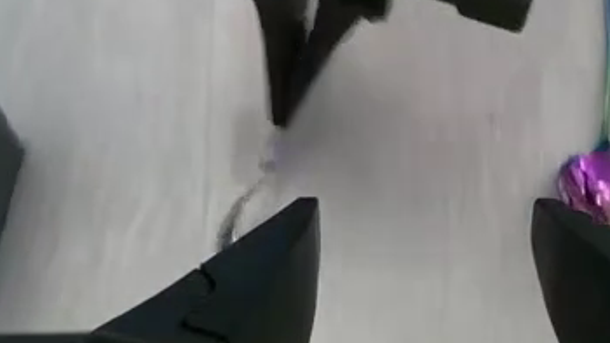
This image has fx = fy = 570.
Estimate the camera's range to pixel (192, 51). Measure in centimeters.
Roughly 34.1 cm
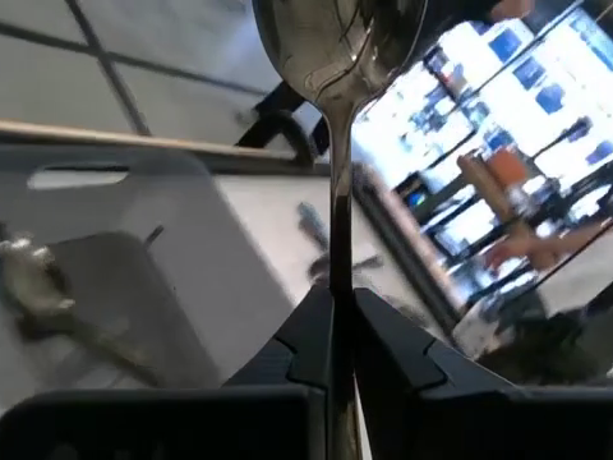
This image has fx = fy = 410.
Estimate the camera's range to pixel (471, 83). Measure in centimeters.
Roughly 307.9 cm
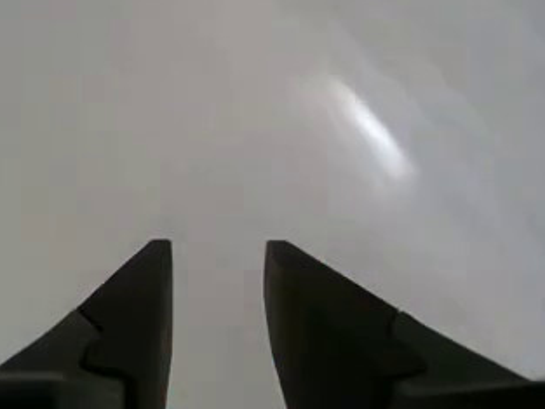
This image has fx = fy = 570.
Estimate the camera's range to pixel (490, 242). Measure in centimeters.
Roughly 21.7 cm
